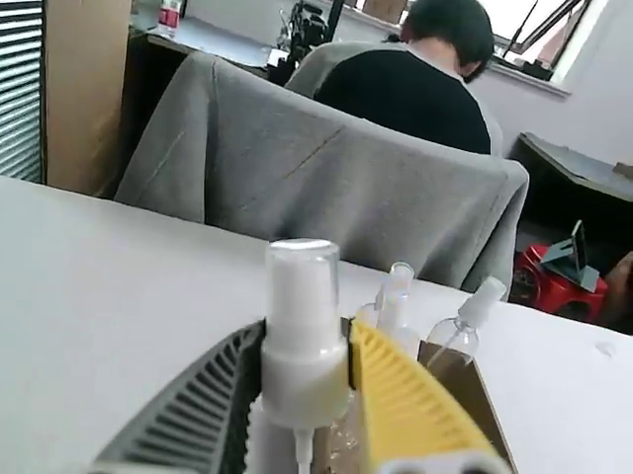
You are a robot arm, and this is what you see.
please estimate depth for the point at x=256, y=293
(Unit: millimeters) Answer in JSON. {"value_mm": 471}
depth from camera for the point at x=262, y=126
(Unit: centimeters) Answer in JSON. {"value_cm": 51.2}
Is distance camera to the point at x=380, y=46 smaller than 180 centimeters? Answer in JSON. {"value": true}
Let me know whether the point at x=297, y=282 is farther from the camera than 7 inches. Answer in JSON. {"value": false}
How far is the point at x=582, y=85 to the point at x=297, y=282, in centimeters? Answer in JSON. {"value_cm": 236.7}
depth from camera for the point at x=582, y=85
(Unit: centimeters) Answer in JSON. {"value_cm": 202.6}
